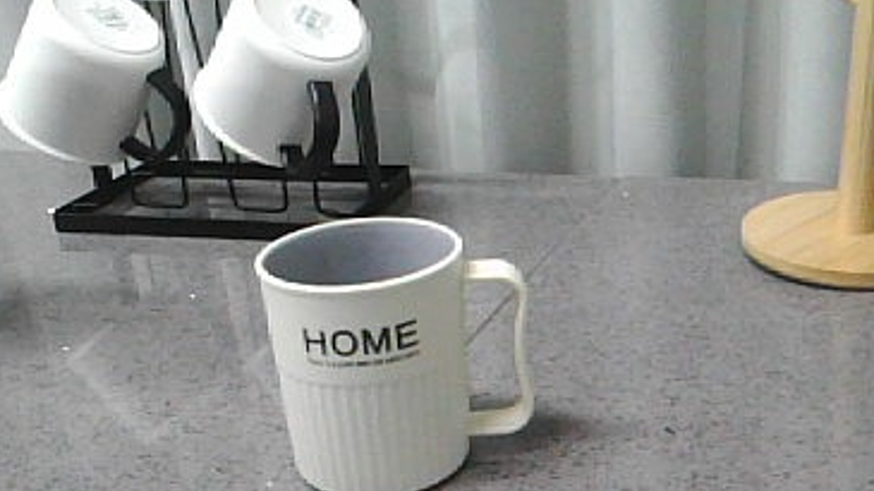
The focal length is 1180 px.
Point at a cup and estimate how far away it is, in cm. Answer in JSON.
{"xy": [362, 293], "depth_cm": 43.7}
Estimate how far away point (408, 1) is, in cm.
87.2
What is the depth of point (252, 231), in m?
0.785
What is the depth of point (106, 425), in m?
0.561
